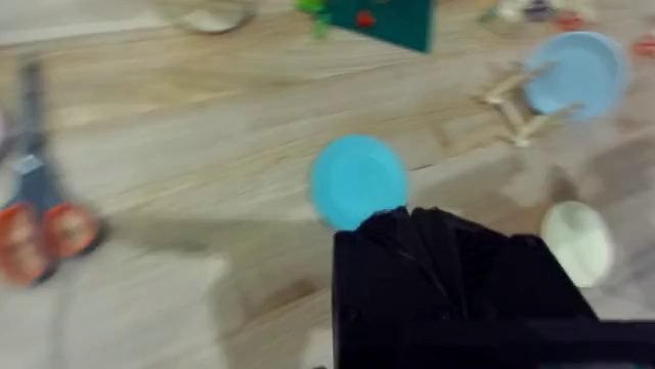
1. hey which is further back, the turquoise-blue plate near x=357, y=179 or the surface at x=420, y=38
It would be the surface at x=420, y=38.
2. Please compare the surface at x=302, y=42 and the surface at x=14, y=191 and say which is nearer to the camera.
It's the surface at x=14, y=191.
3. distance from camera to the surface at x=213, y=258 (mm)?
Looks like 367 mm.
4. How far is the surface at x=127, y=276 from me, looking through this camera (mm)?
Its depth is about 342 mm.
5. Tell me if the surface at x=233, y=162 is beyond 200 mm from the camera. Return a boolean.
True
6. Give the depth of the surface at x=186, y=283 relative to the camera. Report lengths in mm.
355 mm from the camera.
7. Taking depth into account, what's the distance between the surface at x=420, y=38 and the turquoise-blue plate near x=357, y=179 (mm)?
Close to 221 mm.
